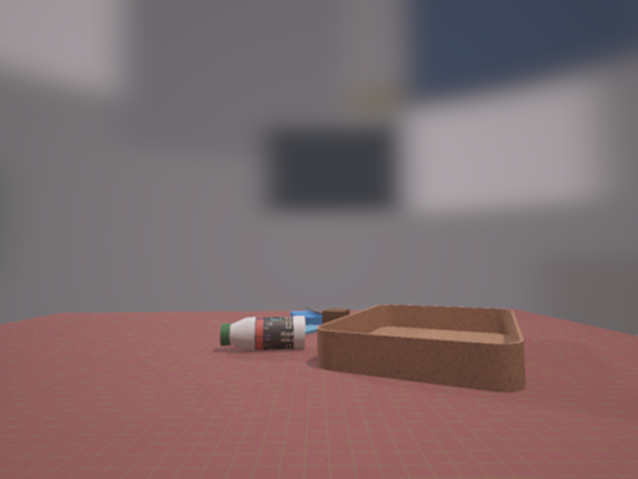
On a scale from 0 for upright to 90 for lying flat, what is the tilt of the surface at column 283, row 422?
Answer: approximately 90 deg
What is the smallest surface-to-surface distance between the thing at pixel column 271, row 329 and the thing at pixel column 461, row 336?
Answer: approximately 39 millimetres
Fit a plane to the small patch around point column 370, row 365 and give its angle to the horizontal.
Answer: approximately 90 deg
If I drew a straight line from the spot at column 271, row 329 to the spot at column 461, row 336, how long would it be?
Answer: approximately 297 millimetres
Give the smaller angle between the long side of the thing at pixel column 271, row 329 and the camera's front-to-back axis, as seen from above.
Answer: approximately 84 deg
